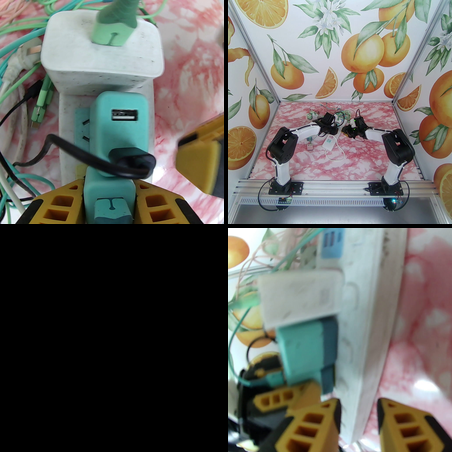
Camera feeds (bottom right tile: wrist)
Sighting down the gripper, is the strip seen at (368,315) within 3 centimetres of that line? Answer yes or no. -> No.
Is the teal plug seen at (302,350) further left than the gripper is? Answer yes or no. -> Yes.
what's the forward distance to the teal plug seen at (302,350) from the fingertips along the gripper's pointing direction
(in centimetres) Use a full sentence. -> The teal plug seen at (302,350) lies ahead of the gripper tips, along the gripper axis, by 2.5 centimetres.
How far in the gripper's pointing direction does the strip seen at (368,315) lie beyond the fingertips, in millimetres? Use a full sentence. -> The forward offset of the strip seen at (368,315) from the gripper's fingertips along the gripper's pointing direction is 24 millimetres.
